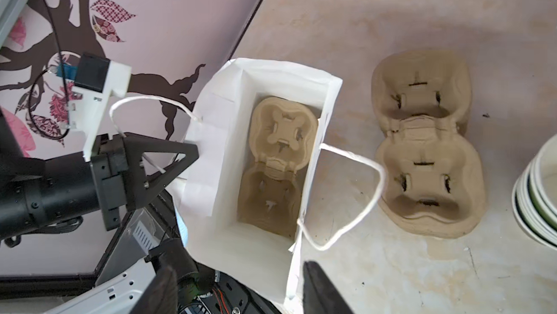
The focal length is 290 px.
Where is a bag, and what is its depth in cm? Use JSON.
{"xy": [230, 107], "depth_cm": 32.9}
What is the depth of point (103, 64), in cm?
26.1
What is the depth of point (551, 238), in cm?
25.8
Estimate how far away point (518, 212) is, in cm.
29.6
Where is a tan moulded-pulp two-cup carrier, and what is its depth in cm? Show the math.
Position in the image: (434, 197)
Opposite edges: (418, 50), (436, 236)
Apparent span = √((436 − 418)² + (236 − 50)²) = 187 px
Actual span ≈ 21.6 cm
Distance = focal length × actual span / apparent span = 290 × 21.6 / 187 = 33.5 cm
